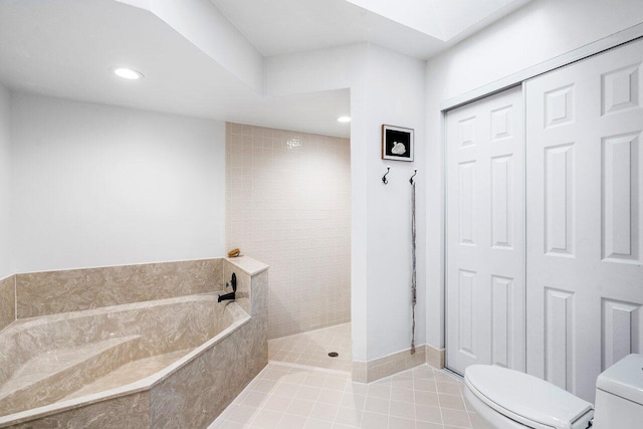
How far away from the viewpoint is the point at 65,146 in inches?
93.2

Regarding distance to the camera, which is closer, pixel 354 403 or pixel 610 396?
pixel 610 396

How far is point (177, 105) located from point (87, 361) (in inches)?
80.4

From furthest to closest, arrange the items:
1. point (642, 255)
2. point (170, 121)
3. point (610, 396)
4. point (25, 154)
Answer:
point (170, 121) → point (25, 154) → point (642, 255) → point (610, 396)

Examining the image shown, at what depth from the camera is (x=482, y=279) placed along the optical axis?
208 cm

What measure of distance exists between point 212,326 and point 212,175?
1.40 meters

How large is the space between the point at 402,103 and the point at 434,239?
1081 mm

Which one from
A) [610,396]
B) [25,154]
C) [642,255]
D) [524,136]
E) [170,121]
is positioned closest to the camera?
[610,396]

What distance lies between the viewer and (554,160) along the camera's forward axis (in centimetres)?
169

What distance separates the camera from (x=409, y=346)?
2348 mm

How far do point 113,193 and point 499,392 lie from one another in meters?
2.97

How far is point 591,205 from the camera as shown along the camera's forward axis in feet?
5.06

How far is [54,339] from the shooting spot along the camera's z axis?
7.28 ft

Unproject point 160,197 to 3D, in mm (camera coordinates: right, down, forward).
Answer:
(-1460, -155, 2723)

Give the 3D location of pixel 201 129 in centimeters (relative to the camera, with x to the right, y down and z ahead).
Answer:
(-115, -82, 289)

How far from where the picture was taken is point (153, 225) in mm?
2693

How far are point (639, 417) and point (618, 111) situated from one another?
131cm

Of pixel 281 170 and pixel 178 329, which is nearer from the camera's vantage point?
pixel 178 329

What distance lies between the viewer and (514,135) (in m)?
1.89

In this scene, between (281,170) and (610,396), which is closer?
(610,396)

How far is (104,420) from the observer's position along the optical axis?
50.1 inches

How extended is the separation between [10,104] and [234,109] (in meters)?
1.59

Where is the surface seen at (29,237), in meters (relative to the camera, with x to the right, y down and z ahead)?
(-2.21, 0.17, 2.28)
